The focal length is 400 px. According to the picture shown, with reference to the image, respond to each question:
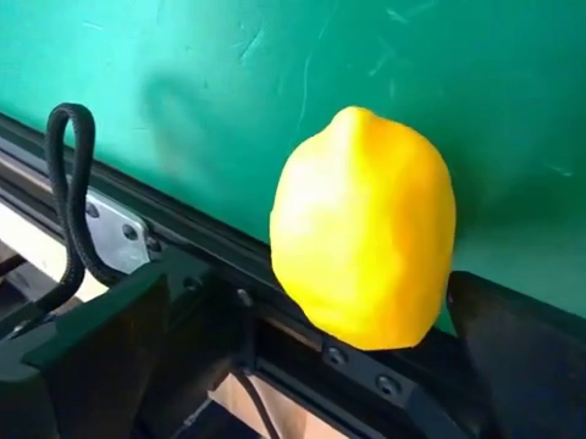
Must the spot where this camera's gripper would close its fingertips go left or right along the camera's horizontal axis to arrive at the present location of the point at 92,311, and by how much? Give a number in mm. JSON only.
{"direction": "left", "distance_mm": 46}

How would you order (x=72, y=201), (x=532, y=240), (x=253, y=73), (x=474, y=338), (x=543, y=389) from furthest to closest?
(x=72, y=201) → (x=253, y=73) → (x=532, y=240) → (x=474, y=338) → (x=543, y=389)

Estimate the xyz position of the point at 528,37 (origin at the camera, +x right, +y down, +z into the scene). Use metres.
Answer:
(0.055, -0.043, 0.094)

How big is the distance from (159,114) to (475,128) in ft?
0.426

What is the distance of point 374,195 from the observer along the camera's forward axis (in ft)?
0.308

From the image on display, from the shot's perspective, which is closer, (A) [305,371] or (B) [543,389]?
(B) [543,389]

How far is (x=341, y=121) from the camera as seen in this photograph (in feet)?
0.318

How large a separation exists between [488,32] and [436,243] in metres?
0.053

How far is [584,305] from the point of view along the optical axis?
0.389ft

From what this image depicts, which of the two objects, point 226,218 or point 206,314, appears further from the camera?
point 226,218

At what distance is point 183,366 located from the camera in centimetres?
14.6

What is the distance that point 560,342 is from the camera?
0.071m

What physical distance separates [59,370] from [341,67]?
0.106 metres

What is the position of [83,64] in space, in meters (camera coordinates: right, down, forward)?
(-0.101, -0.075, 0.185)

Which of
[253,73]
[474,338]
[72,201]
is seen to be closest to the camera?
[474,338]

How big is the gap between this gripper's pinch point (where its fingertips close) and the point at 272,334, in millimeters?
79

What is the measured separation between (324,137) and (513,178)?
55 millimetres

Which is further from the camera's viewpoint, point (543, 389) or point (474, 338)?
point (474, 338)

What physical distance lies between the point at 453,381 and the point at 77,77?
0.215 m

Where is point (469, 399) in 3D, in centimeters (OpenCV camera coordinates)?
(6.0, 6.2, 13.6)

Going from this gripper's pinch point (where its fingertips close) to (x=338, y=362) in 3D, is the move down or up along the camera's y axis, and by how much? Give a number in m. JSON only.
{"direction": "down", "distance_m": 0.036}

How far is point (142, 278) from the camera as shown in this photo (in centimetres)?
9.7

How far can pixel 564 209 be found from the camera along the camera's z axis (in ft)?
0.356

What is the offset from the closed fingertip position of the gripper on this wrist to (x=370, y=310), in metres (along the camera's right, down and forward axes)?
(0.014, 0.003, -0.010)

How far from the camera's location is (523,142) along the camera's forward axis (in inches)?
4.16

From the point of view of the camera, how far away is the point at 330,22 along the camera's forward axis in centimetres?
11.6
